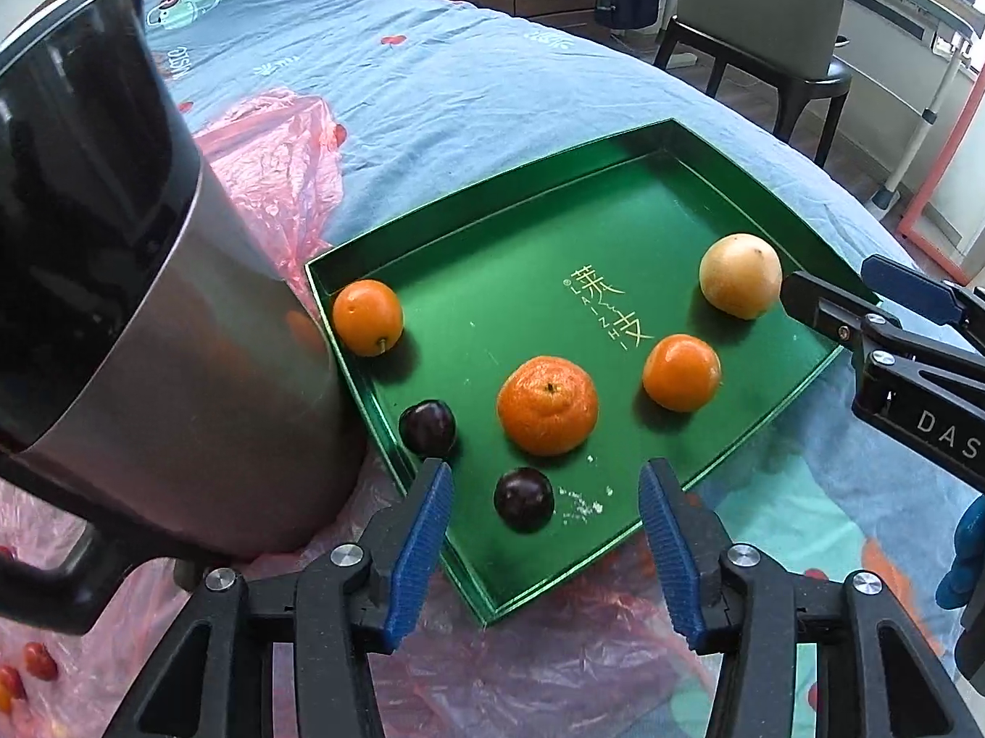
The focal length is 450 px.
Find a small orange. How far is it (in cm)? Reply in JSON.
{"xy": [549, 403], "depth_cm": 18.8}
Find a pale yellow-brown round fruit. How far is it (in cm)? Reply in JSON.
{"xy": [742, 266], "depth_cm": 22.8}
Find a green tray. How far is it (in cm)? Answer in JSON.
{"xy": [573, 253], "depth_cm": 27.9}
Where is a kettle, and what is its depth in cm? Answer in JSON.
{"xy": [170, 334], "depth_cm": 8.9}
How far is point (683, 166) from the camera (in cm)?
32.9
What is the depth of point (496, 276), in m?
0.268
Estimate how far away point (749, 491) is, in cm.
20.3
